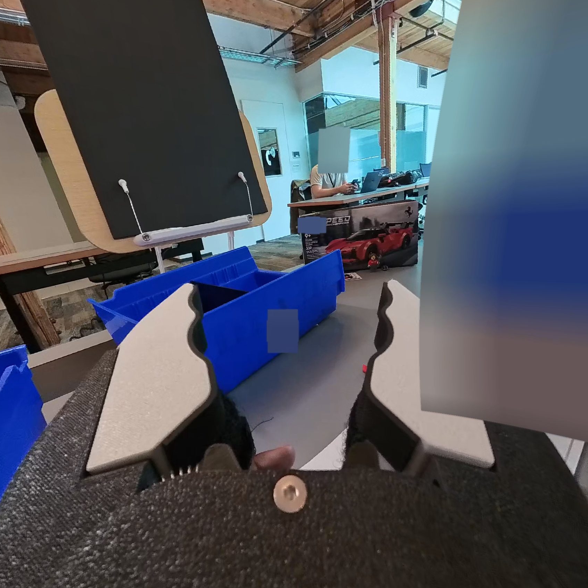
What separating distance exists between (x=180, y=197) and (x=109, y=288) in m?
3.702

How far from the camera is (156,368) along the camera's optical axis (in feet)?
0.261

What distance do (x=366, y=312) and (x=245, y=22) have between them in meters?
5.872

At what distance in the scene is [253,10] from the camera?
4.015 metres

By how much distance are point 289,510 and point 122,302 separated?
41.1 cm

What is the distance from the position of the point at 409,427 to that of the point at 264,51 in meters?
6.022

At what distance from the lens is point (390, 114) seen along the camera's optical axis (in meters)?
4.284

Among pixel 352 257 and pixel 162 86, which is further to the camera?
pixel 352 257

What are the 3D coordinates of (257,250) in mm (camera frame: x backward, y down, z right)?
(-4793, -730, -625)

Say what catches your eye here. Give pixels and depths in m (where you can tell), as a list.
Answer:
- grey table (301,392): 0.293 m
- divided blue bin (275,312)

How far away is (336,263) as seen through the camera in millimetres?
421

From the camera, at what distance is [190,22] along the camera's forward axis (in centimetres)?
51.7

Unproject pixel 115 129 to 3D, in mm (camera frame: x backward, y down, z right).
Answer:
(-432, -251, -272)

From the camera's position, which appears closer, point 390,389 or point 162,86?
point 390,389

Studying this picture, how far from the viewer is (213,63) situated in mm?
536

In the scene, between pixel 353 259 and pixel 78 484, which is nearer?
pixel 78 484

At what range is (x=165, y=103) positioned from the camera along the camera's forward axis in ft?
1.569

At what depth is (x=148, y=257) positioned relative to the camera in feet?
5.200
